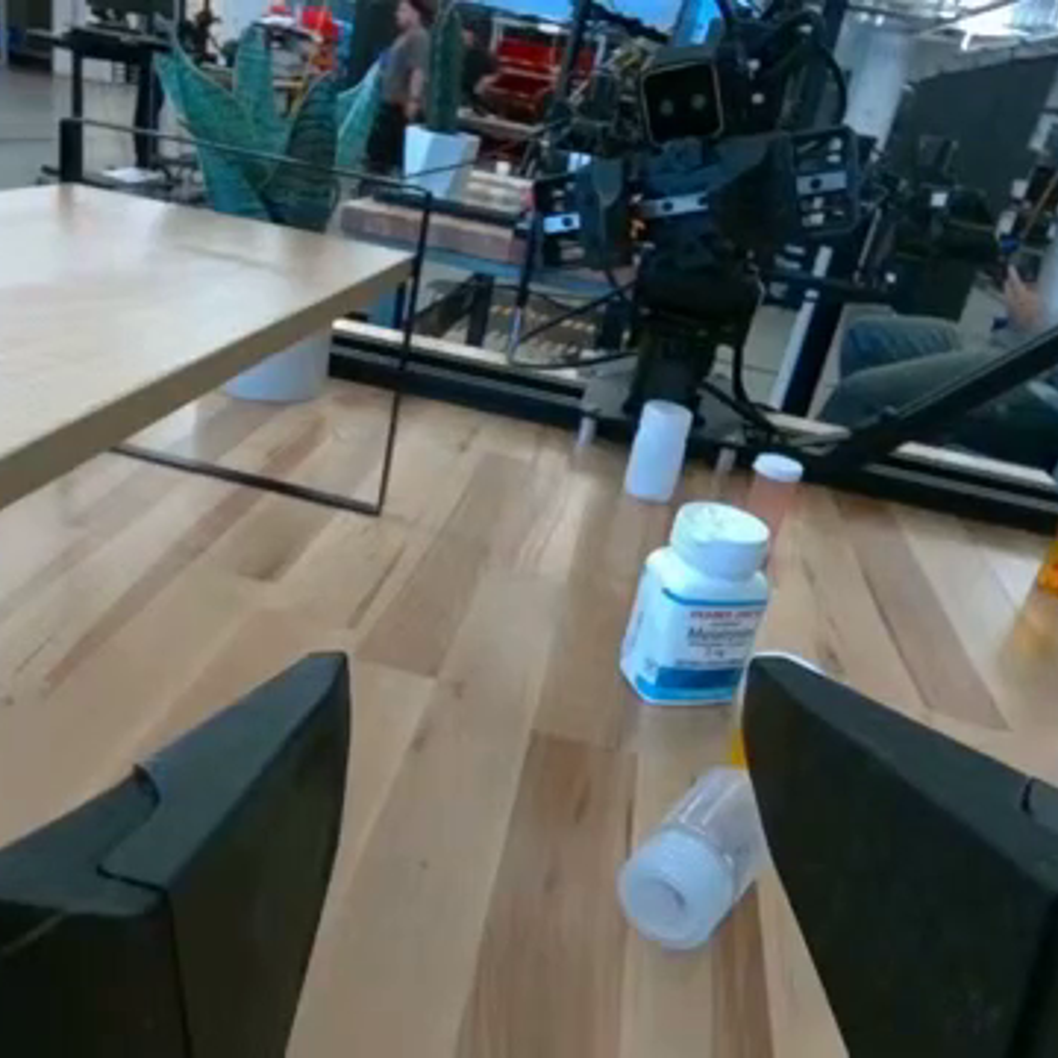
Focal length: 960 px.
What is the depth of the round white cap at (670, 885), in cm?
27.6
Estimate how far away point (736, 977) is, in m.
0.292
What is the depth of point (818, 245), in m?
0.548
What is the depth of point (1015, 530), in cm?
71.7
